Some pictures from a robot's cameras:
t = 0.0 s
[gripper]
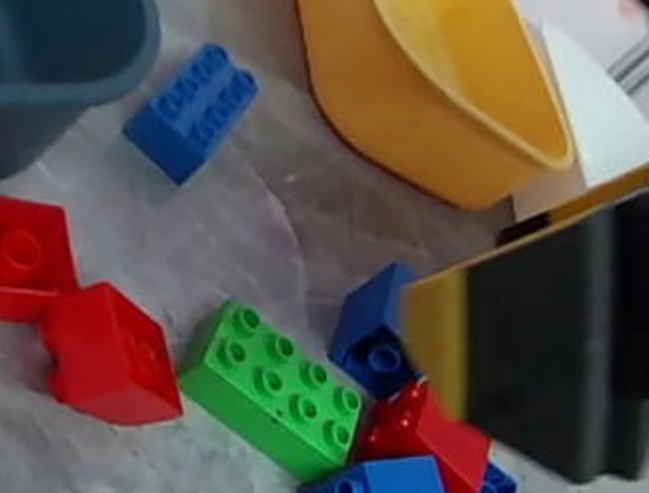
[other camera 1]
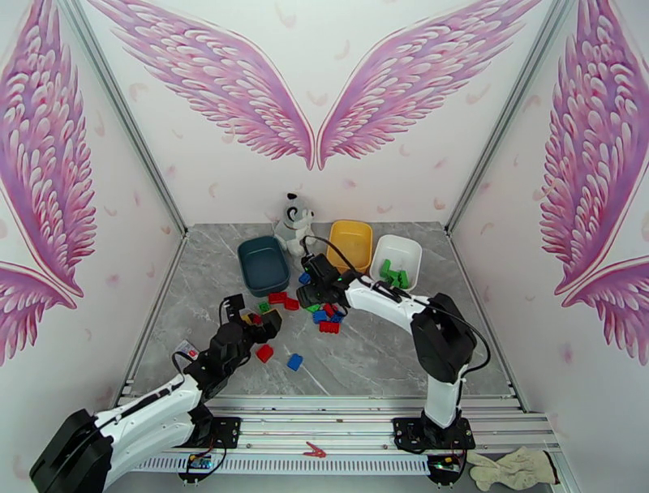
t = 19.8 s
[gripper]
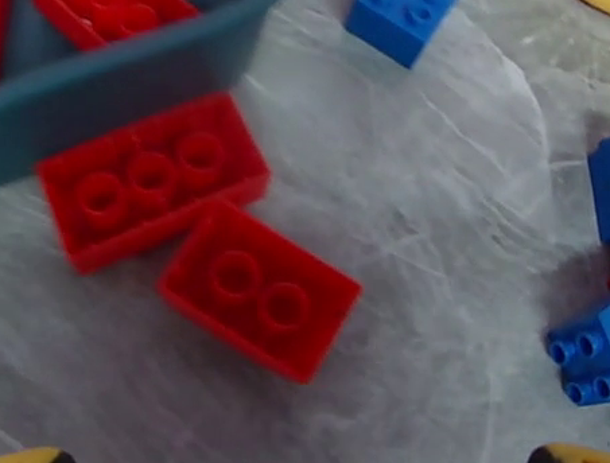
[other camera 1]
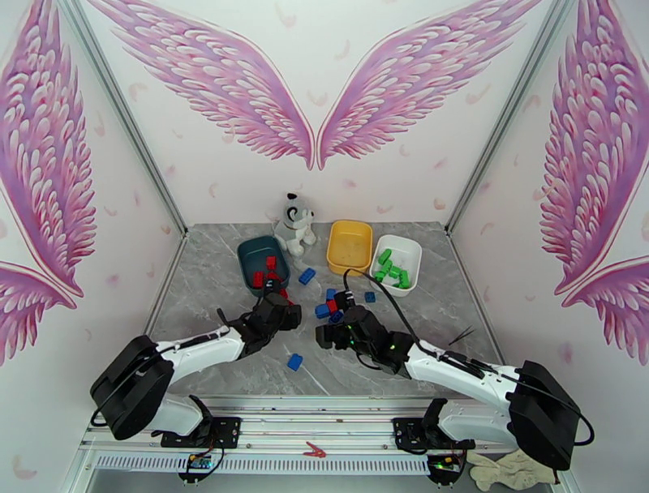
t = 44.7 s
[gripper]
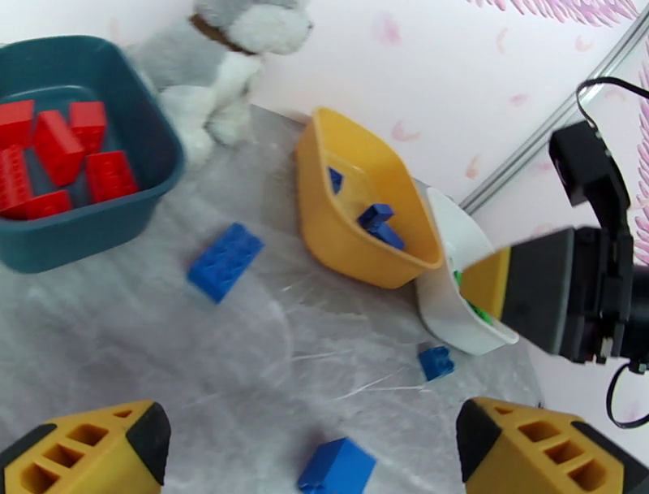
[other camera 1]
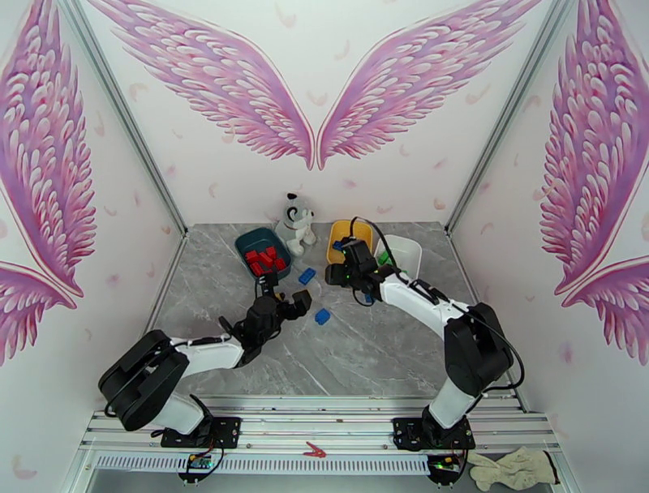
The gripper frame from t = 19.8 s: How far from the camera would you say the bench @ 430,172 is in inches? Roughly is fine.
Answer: 8 inches
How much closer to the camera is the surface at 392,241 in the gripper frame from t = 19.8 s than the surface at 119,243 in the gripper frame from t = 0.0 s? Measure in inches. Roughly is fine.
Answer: 4 inches
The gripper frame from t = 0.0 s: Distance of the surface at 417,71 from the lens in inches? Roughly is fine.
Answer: 15 inches
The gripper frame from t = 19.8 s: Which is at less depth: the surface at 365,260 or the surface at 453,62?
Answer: the surface at 365,260
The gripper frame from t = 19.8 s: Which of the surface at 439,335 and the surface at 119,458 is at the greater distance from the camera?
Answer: the surface at 439,335
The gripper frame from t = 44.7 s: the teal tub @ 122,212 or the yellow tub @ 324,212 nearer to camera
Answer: the teal tub
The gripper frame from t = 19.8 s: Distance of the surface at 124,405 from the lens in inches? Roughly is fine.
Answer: 6 inches
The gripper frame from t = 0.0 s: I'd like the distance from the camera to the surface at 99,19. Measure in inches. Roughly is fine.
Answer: 11 inches
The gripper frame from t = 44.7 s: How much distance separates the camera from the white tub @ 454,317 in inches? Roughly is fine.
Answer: 14 inches
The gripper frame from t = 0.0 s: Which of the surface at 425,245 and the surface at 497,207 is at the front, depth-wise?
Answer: the surface at 425,245
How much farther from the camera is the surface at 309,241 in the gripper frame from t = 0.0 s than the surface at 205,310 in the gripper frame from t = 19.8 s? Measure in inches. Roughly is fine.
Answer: 8 inches
